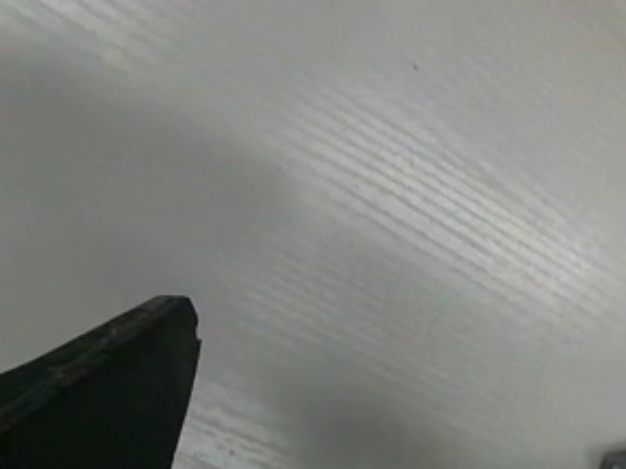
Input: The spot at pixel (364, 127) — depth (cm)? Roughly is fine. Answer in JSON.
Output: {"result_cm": 24}
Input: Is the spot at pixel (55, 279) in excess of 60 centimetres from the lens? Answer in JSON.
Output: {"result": false}
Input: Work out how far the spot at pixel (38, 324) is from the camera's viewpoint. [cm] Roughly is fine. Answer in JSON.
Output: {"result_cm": 23}
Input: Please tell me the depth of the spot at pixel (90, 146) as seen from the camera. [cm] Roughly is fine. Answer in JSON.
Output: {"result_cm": 22}
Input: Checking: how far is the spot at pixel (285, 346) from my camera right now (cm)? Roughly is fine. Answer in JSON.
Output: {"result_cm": 25}
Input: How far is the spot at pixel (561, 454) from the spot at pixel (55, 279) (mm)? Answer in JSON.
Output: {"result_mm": 171}
